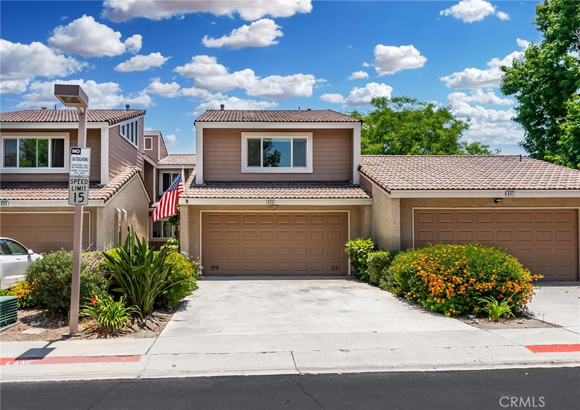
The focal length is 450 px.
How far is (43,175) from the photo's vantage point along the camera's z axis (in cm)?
1659

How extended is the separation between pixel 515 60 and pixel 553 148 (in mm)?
5814

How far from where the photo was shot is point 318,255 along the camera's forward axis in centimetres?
1606

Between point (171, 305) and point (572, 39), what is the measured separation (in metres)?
24.3

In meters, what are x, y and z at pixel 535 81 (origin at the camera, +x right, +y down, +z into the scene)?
(13.39, -6.72, 24.77)

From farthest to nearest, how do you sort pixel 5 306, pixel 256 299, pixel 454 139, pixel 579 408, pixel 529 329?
pixel 454 139
pixel 256 299
pixel 529 329
pixel 5 306
pixel 579 408

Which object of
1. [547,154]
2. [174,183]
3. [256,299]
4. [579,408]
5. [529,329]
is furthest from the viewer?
[547,154]

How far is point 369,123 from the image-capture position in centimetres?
3675

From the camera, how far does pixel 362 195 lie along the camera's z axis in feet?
50.8

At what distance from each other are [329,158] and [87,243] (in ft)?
30.1

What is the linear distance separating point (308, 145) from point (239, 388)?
502 inches

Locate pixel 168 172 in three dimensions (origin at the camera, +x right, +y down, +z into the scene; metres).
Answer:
(-7.74, -2.08, 28.94)

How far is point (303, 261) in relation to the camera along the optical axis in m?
16.0

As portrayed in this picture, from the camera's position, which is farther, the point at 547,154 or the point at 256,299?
the point at 547,154

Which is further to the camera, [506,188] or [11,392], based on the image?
[506,188]

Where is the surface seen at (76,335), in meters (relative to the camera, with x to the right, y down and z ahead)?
(-3.69, 2.26, 7.86)

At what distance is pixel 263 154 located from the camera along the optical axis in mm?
17484

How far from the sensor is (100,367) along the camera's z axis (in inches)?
250

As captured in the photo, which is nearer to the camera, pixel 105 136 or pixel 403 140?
pixel 105 136

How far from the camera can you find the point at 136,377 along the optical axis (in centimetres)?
602

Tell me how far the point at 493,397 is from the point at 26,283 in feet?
29.2

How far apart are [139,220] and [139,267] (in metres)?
12.9

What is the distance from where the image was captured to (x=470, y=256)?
10180 millimetres
